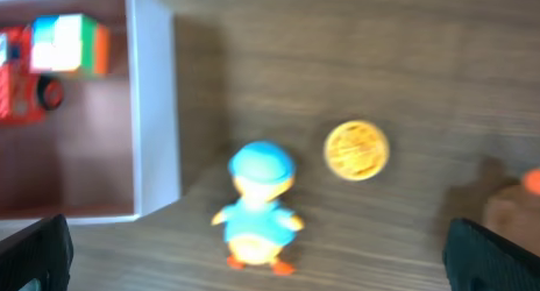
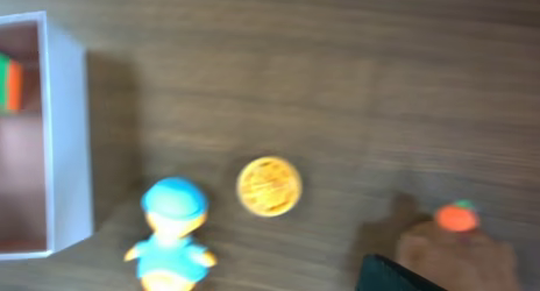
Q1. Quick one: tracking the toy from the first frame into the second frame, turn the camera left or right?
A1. left

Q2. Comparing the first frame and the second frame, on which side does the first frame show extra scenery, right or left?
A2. left

